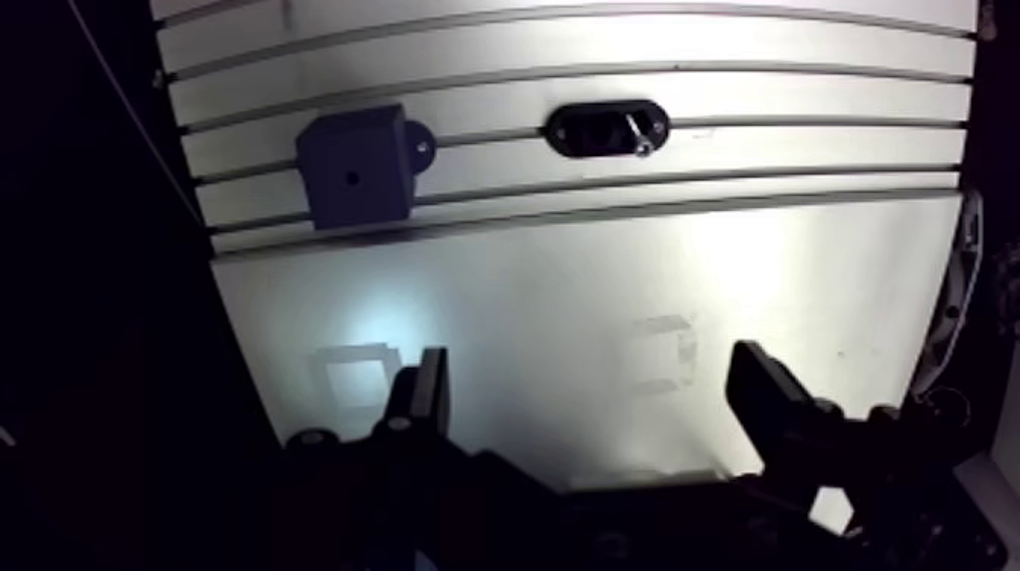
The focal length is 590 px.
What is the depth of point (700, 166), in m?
0.49
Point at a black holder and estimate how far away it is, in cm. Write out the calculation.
Location: (607, 128)
Edges: (603, 101), (606, 156)
Size in the image = √((606 - 603)² + (156 - 101)²) = 55 px
True size ≈ 4.6 cm
Depth = focal length · true size / size in the image = 590 · 4.6 / 55 = 49.3 cm
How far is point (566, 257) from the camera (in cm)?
51.8
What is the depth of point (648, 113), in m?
0.45
